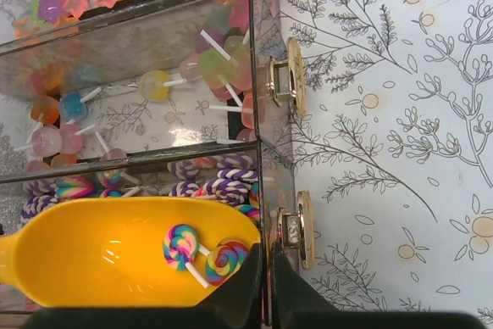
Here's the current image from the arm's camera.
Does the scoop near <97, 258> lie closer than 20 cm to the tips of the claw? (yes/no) Yes.
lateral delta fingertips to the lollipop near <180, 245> Seen from the wrist camera, the lollipop near <180, 245> is offset from the fingertips by 4.7 cm left.
